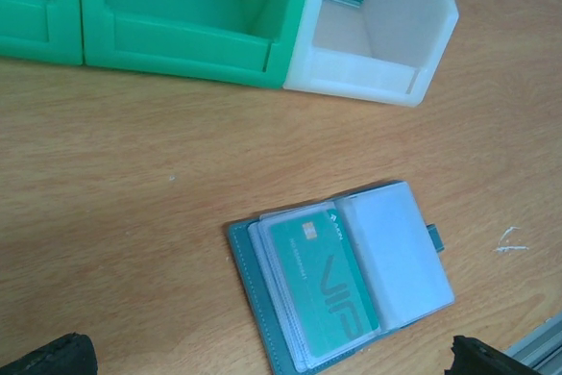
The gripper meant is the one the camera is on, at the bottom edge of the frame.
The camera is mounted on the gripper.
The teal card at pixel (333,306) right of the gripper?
yes
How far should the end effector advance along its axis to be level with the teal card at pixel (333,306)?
Around 12.2 centimeters to go.
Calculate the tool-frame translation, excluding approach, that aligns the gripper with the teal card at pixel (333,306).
The gripper should go 3.9 centimeters right and 7.9 centimeters down.
